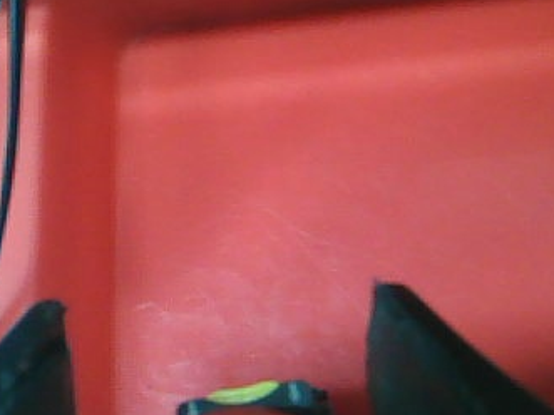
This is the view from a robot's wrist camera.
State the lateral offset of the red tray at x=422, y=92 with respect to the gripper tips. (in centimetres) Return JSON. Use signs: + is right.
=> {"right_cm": 5.1}
